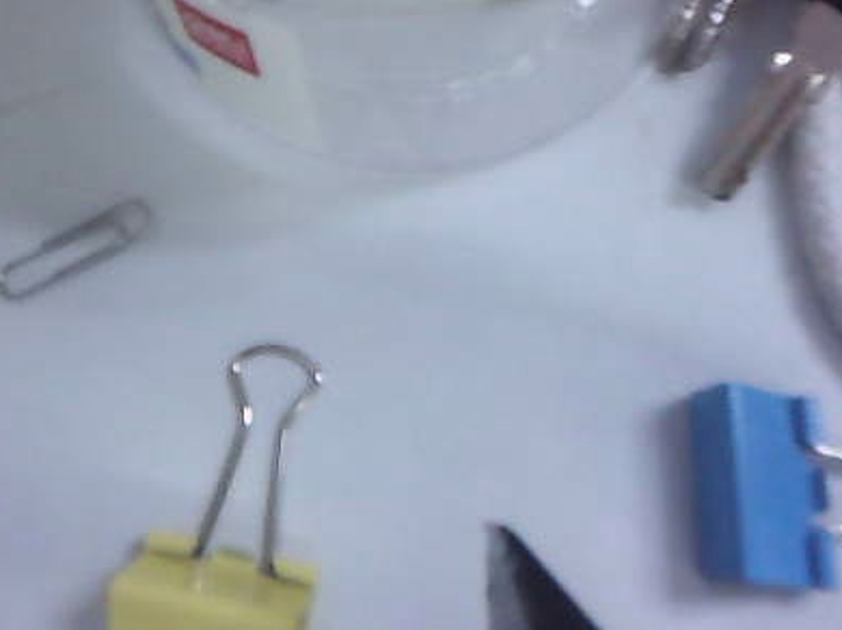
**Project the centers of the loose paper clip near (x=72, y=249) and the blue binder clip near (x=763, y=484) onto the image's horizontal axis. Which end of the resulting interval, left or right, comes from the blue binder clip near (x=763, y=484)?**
right

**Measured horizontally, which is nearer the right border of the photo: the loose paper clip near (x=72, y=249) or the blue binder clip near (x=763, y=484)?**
the blue binder clip

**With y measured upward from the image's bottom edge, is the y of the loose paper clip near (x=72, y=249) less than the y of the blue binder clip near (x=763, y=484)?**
no

